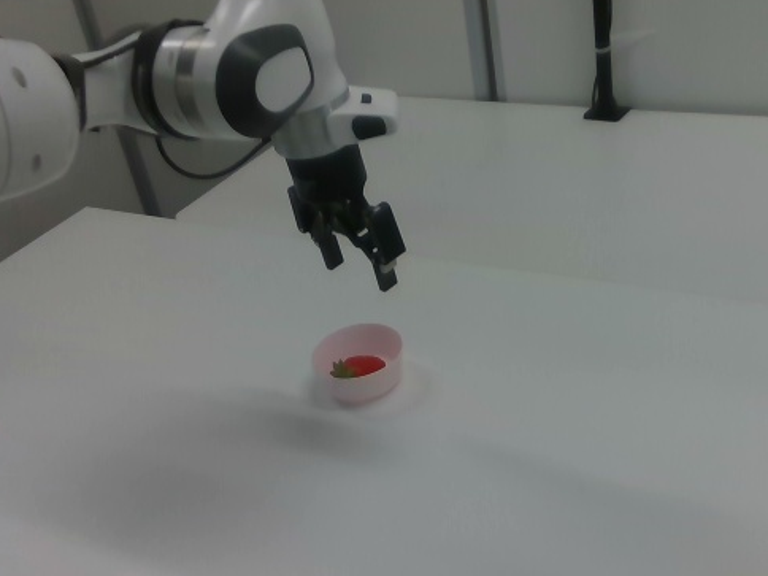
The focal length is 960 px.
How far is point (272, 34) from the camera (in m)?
0.83
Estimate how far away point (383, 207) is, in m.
0.97
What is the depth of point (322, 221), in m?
1.02
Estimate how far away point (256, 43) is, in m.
0.82
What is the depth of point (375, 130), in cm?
93.3
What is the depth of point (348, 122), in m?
0.93
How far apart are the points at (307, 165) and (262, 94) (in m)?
0.14
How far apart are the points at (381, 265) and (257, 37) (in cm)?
27.9
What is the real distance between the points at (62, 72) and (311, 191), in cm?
32.8
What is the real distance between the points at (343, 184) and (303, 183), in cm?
4.0
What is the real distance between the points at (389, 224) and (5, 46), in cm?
42.0
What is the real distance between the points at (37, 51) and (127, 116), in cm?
20.3
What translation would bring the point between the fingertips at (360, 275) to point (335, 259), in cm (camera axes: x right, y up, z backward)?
-3.1, 1.9, -2.4
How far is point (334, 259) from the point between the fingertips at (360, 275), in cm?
4.4
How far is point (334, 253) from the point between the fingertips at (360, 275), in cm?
4.6
